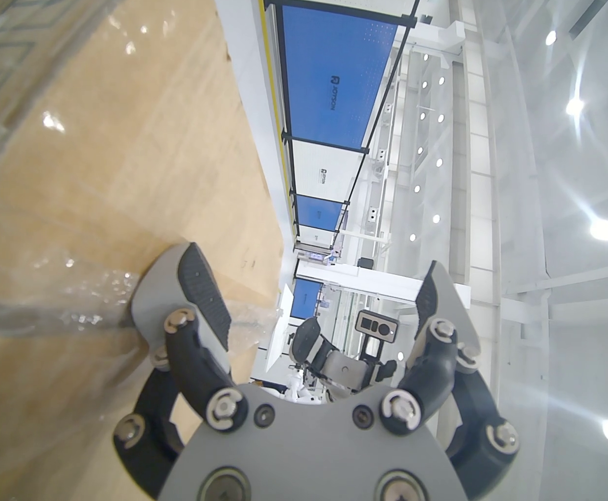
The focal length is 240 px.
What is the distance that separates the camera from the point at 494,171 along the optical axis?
14.863ft

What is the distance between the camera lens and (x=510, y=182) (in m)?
4.15

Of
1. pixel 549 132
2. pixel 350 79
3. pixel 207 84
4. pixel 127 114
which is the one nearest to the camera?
pixel 127 114

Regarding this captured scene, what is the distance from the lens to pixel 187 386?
66 millimetres

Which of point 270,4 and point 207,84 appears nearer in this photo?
point 207,84

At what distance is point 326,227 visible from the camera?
5.13 metres

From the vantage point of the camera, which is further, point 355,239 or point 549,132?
point 355,239

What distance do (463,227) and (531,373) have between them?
2937mm

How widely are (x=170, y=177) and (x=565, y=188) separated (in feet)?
16.87

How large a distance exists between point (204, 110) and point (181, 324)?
88 millimetres

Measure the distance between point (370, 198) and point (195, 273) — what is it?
21.954 feet

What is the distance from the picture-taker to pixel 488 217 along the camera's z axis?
14.449 feet

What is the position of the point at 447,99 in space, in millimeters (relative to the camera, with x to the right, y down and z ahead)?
(3638, -3868, 5608)

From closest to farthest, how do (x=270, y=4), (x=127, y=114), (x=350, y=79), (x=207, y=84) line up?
(x=127, y=114), (x=207, y=84), (x=270, y=4), (x=350, y=79)

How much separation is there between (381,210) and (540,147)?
347.8 cm

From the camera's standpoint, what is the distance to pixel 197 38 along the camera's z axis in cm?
8.3

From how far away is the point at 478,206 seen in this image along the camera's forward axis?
4472 mm

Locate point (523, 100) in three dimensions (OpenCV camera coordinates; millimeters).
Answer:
(4116, -2847, 3878)

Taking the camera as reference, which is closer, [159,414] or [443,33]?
[159,414]

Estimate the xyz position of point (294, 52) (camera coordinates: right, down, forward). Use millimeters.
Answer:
(-89, -1791, 2052)

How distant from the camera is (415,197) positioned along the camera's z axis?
6.24 meters

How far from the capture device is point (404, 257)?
6.29 metres

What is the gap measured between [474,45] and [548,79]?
245.4 cm
